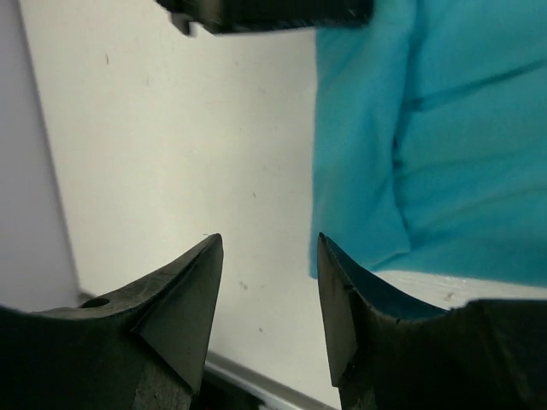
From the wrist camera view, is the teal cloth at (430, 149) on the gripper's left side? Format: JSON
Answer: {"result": false}
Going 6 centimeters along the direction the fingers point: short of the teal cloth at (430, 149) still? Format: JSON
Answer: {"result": false}
